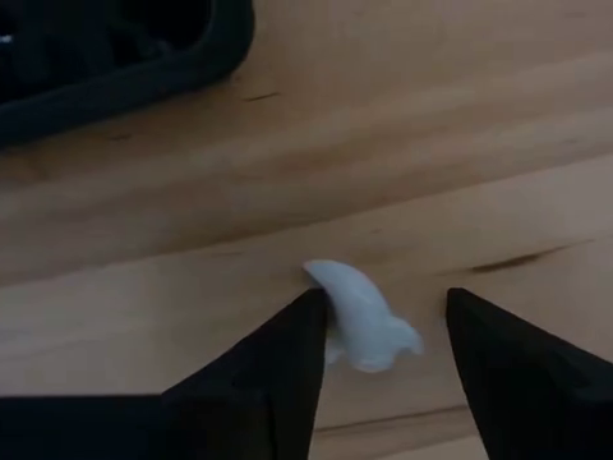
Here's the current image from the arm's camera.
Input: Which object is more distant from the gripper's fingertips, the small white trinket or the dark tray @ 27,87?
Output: the dark tray
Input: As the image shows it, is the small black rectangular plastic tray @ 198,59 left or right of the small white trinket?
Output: left
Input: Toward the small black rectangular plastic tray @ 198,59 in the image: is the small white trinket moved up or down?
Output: up
